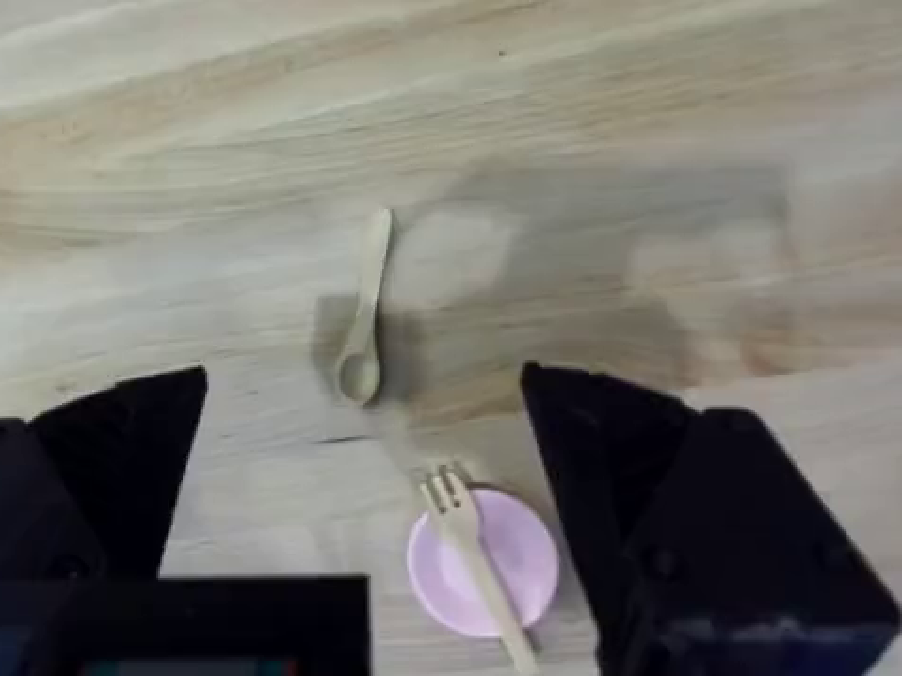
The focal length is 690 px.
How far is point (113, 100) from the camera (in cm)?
41.0
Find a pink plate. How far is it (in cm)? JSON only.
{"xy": [518, 541], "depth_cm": 36.3}
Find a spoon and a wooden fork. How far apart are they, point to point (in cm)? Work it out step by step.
Spoon: at (358, 366), depth ≈ 38.3 cm
Wooden fork: at (447, 494), depth ≈ 37.1 cm
Gap in the image plane ≈ 8.3 cm
Depth gap = 38.3 − 37.1 = 1.2 cm
Straight-line distance = √(gap in the image plane² + depth gap²) = √(8.3² + 1.2²) = 8.4 cm
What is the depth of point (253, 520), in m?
0.40
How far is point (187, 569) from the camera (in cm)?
40.9
